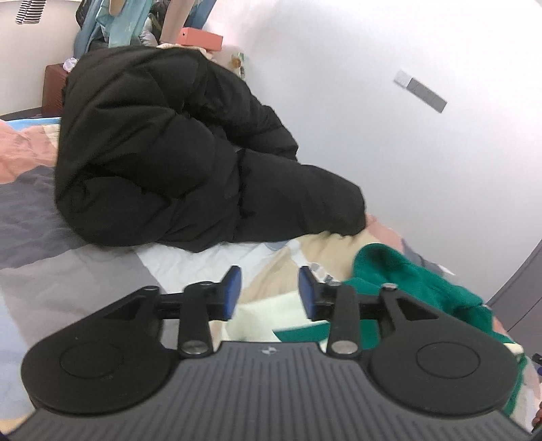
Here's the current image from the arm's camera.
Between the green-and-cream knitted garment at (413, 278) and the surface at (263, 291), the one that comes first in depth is the surface at (263, 291).
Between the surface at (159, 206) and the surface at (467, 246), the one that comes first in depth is the surface at (159, 206).
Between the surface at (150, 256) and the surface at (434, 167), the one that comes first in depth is the surface at (150, 256).
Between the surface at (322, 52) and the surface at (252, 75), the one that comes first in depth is the surface at (322, 52).
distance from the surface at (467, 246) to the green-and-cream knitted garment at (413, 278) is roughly 1456 mm
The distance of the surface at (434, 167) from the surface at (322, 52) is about 980 mm.
